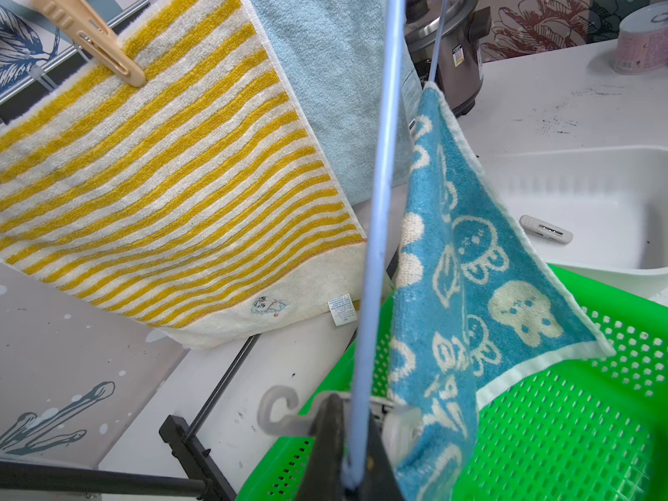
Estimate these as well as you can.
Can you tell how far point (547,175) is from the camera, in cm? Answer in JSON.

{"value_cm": 36.7}

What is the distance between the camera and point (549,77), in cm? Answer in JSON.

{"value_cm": 52.5}

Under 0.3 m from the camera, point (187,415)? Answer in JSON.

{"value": false}

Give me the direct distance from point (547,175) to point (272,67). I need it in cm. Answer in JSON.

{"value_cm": 37.0}

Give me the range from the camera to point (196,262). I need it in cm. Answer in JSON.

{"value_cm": 31.7}

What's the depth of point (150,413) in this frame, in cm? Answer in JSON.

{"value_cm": 53.9}

